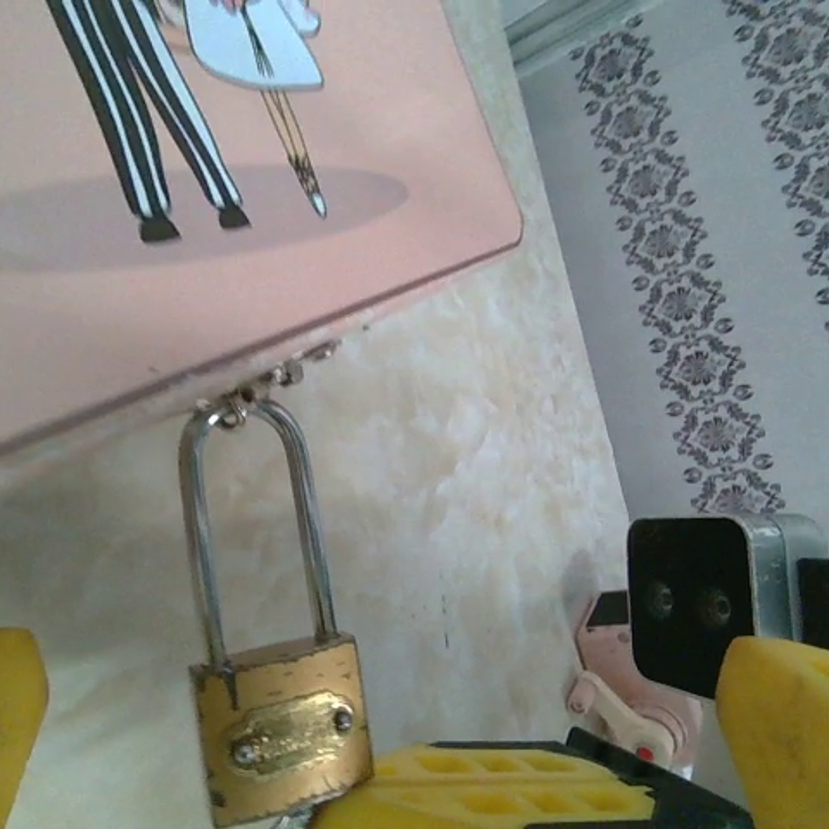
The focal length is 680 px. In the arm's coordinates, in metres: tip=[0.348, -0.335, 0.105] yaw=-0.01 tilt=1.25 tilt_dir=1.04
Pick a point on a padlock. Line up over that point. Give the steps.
Padlock: pixel (285, 738)
Where the gripper would land: (19, 704)
Offset right in the picture ≈ 0.018 m
Offset up in the picture ≈ -0.007 m
Picture right, in the arm's axes = (cos(yaw), sin(yaw)) = (cos(-0.01), sin(-0.01)) = (1.000, -0.010)
Picture up, in the arm's axes = (-sin(yaw), cos(yaw)) = (0.010, 1.000)
Move = offset right × picture right + offset up × picture up = 0.018 × (1.000, -0.010) + (-0.007) × (0.010, 1.000) = (0.018, -0.007) m
New position = tip + move = (0.348, -0.335) + (0.018, -0.007) = (0.366, -0.342) m
Length of the move = √(0.018² + (-0.007)²) = 0.019 m
Lined up before moving (within 0.02 m)? 0.019 < 0.02, so yes
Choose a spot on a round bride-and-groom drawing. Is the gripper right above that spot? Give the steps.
Round bride-and-groom drawing: pixel (246, 42)
Where the gripper would land: (19, 704)
Offset right in the picture ≈ -0.040 m (measured in the arm's xy plane; from this camera angle, the point appears right of the landing spot)
Offset up in the picture ≈ 0.091 m
Picture right, in the arm's axes = (cos(yaw), sin(yaw)) = (cos(-0.01), sin(-0.01)) = (1.000, -0.010)
Picture up, in the arm's axes = (-sin(yaw), cos(yaw)) = (0.010, 1.000)
Move = offset right × picture right + offset up × picture up = -0.040 × (1.000, -0.010) + 0.091 × (0.010, 1.000) = (-0.039, 0.091) m
New position = tip + move = (0.348, -0.335) + (-0.039, 0.091) = (0.309, -0.244) m
Length of the move = √((-0.039)² + 0.091²) = 0.099 m
Lined up (within 0.02 m)? 0.099 ≥ 0.02, so no
